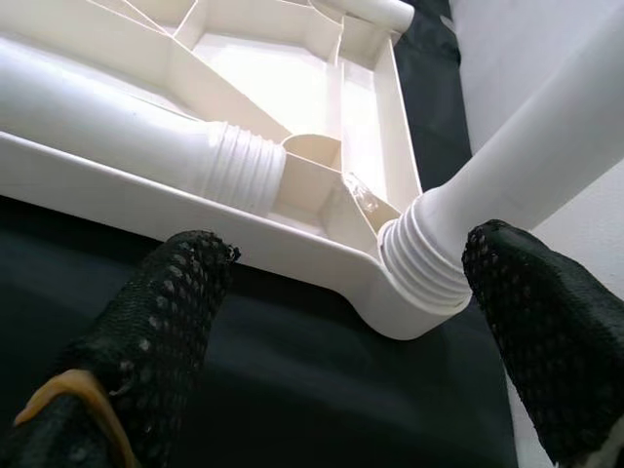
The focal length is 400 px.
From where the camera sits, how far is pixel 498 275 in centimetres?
8.2

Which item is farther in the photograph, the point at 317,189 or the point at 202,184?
the point at 317,189

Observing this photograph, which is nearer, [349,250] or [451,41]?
[349,250]

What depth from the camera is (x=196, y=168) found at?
15.6cm

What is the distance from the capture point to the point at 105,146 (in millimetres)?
153

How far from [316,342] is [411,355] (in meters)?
0.050

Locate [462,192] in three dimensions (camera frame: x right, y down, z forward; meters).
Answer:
(0.056, -0.014, 0.147)

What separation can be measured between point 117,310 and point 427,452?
0.499 feet

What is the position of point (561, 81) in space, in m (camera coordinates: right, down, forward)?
(0.077, -0.046, 0.122)

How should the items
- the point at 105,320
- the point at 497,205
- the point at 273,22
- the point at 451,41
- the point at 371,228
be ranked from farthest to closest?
the point at 451,41 → the point at 273,22 → the point at 371,228 → the point at 497,205 → the point at 105,320

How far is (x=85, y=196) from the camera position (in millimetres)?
151

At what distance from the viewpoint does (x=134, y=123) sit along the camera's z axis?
15.3 cm

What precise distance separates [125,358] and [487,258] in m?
0.072

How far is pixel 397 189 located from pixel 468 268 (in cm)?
16.0

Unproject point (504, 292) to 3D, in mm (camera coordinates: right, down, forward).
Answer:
(39, 13, 79)

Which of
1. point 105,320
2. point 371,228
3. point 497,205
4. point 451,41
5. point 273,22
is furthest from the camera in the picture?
point 451,41

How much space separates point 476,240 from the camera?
9.2 centimetres

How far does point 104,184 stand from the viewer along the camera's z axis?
0.477 feet

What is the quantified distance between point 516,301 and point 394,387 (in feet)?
0.382

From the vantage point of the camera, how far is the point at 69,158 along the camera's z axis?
0.451 ft

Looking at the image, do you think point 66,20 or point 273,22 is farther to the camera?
point 273,22

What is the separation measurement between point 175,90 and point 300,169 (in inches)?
4.13

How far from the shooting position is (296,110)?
0.287m
